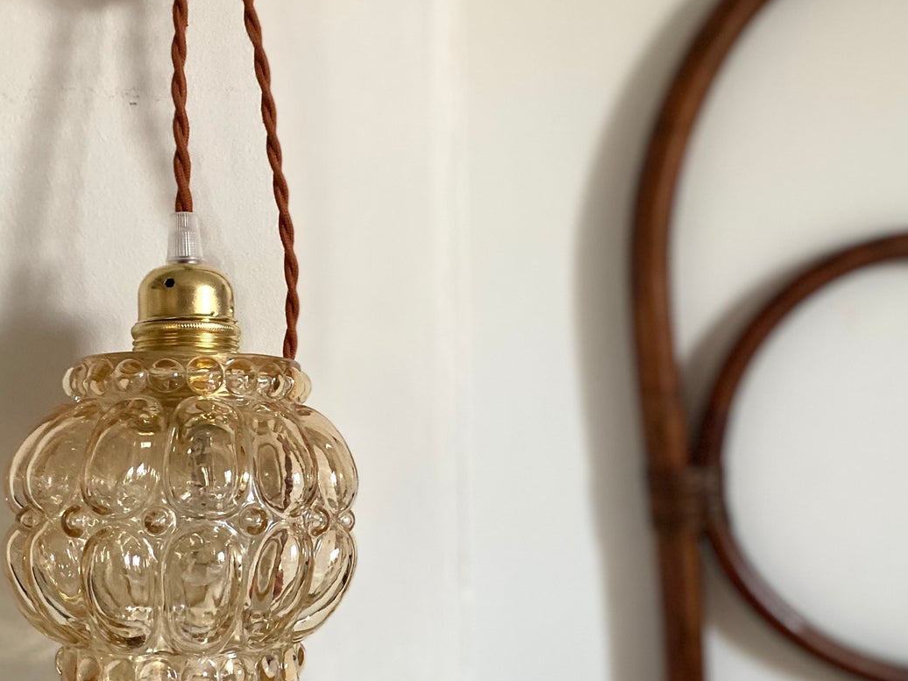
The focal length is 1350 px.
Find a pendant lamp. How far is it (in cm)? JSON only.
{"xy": [184, 523], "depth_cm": 51.2}
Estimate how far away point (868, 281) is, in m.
0.901
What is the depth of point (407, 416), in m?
0.638
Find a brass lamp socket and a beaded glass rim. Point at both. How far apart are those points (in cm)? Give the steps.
Brass lamp socket: pixel (186, 310), depth ≈ 53.5 cm
Beaded glass rim: pixel (186, 376), depth ≈ 53.5 cm
Offset across the image ≈ 2.6 cm
Depth offset = 53.5 - 53.5 = 0.0 cm
Total distance = sqrt(offset across the image^2 + depth offset^2) = sqrt(2.6^2 + 0.0^2) = 2.6 cm
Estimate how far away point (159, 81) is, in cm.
62.1
